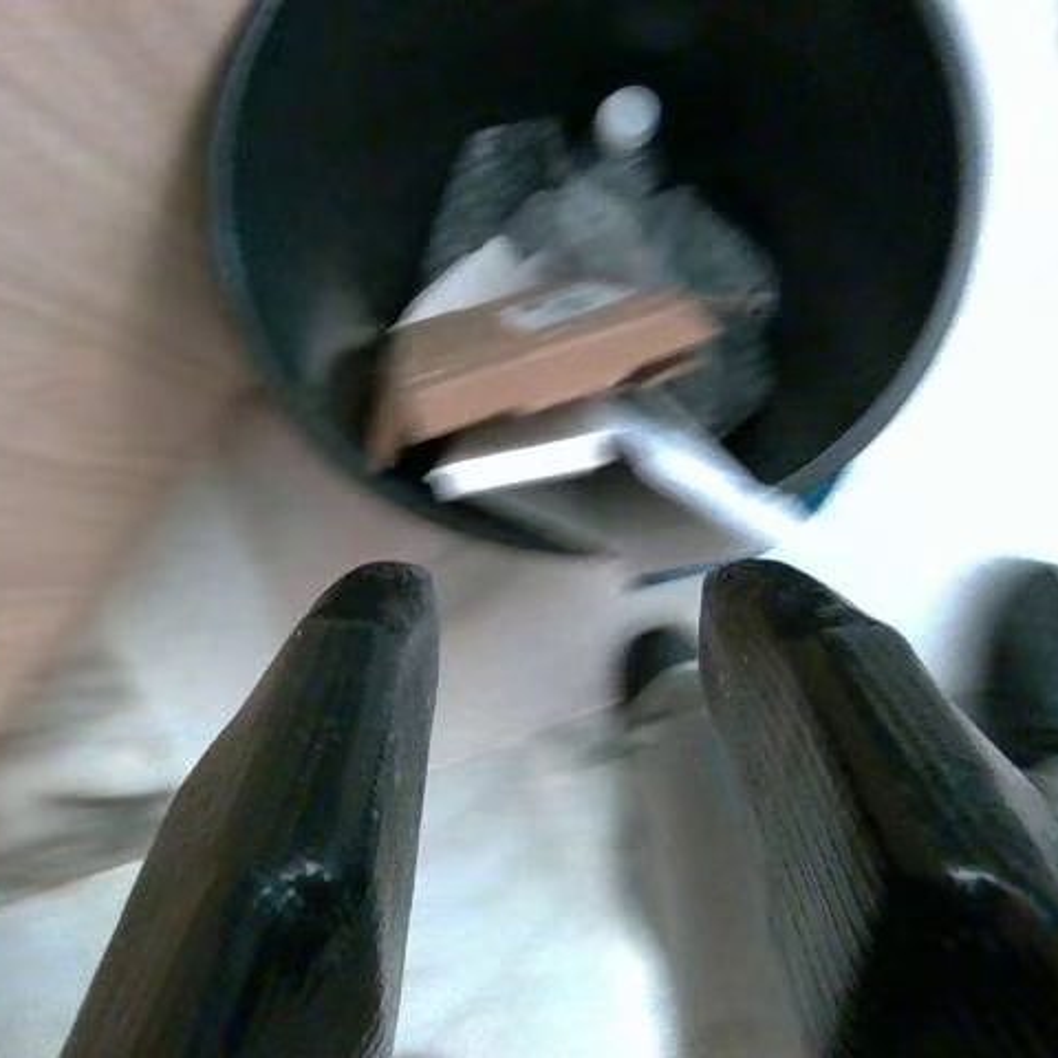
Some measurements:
For this image, determine the depth of the small white cap. (Unit: inches)
Answer: 18.6 inches
Planning a pinch grasp on the small white cap: how wide is it, in inches?
Answer: 1.3 inches
How far from the brown cardboard box at (547, 347) is the small white cap at (624, 122), in inches?
Answer: 8.6 inches
Need depth of the brown cardboard box at (547, 347) from the camera. (Unit: inches)
Answer: 12.6 inches
